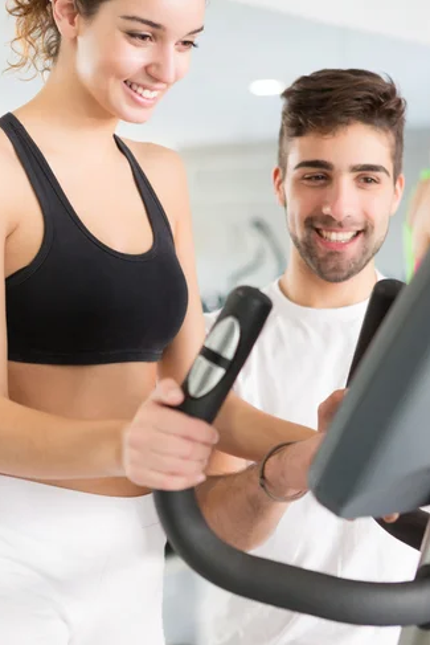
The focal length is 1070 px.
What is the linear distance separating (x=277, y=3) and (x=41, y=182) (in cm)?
264

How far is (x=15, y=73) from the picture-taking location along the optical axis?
2.80 metres

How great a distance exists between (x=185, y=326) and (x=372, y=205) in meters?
0.51

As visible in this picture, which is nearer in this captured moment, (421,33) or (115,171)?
(115,171)

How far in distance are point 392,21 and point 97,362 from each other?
321 centimetres

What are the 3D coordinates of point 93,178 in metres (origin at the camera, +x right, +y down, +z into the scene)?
(-0.15, -0.18, 1.35)

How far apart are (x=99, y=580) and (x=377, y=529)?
1.77 feet

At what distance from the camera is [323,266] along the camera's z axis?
1.82 m

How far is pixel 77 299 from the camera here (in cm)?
126

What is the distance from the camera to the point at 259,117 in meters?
3.76

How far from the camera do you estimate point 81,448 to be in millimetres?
1034

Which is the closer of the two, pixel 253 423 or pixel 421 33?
pixel 253 423

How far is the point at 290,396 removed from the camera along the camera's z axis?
178 centimetres

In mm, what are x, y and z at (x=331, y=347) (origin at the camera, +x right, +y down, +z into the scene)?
(196, 42, 1804)

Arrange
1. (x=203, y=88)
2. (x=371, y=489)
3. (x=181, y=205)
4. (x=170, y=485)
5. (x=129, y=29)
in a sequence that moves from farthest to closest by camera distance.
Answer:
1. (x=203, y=88)
2. (x=181, y=205)
3. (x=129, y=29)
4. (x=170, y=485)
5. (x=371, y=489)

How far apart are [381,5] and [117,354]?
3.16m

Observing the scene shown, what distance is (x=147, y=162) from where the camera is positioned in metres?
1.49

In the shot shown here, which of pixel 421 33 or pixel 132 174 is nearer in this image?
pixel 132 174

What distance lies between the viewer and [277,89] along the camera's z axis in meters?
3.82

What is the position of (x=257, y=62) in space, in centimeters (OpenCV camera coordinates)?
(15, -91, 375)

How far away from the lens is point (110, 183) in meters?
1.37

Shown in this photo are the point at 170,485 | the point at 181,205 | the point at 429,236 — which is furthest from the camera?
the point at 429,236

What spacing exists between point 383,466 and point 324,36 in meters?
3.48
